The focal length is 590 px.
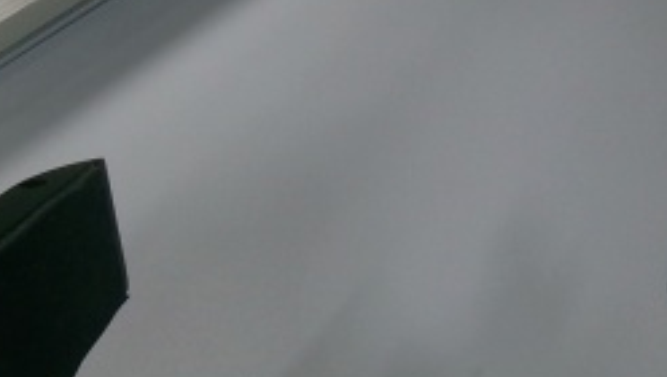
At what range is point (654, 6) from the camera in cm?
20.1

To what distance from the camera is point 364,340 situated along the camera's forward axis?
14.0cm

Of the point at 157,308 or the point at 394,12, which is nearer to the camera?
the point at 157,308

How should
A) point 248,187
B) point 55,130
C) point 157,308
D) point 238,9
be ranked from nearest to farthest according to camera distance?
point 157,308, point 248,187, point 55,130, point 238,9

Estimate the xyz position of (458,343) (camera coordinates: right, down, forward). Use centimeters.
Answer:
(3.0, 3.7, 13.7)

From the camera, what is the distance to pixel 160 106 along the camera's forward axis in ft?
0.643

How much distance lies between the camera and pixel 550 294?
0.142 metres

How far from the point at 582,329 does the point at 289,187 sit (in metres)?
0.087

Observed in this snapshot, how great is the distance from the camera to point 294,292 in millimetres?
150

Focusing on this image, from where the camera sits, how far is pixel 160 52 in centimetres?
21.3

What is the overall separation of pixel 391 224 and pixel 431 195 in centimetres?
1.5

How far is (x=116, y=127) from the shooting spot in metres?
0.192

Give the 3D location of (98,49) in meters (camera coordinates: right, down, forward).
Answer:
(-0.085, -0.050, 0.216)

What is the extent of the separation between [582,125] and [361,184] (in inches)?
2.73

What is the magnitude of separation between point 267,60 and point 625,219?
125 millimetres

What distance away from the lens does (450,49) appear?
0.199 m

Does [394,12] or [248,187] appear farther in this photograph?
[394,12]

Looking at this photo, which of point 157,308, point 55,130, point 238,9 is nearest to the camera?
point 157,308

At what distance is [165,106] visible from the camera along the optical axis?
196mm

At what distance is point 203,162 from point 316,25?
0.229 feet

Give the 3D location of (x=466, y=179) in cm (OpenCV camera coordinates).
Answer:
(3.8, -0.3, 16.6)

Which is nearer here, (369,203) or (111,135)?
(369,203)

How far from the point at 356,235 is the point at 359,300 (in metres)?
0.019
